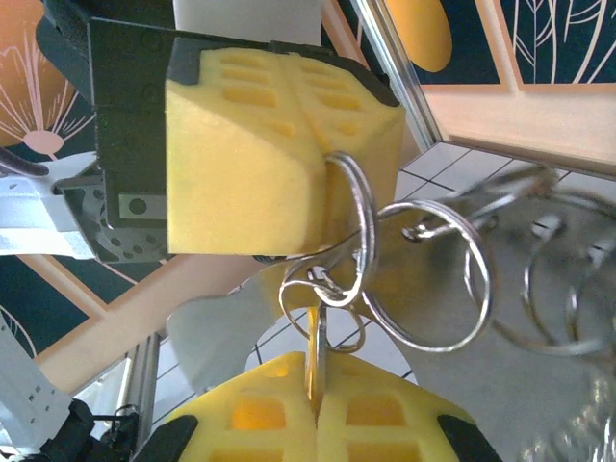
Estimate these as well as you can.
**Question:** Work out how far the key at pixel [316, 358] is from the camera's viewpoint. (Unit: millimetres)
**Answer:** 81 millimetres.

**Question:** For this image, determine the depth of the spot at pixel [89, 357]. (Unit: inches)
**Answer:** 31.2 inches.

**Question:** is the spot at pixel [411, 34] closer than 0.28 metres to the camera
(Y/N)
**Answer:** N.

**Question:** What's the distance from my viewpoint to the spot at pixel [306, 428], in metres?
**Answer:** 0.060 metres.

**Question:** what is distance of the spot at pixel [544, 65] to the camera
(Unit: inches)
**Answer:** 18.7 inches.

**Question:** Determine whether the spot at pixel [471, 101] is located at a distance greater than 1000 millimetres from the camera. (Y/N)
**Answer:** N.

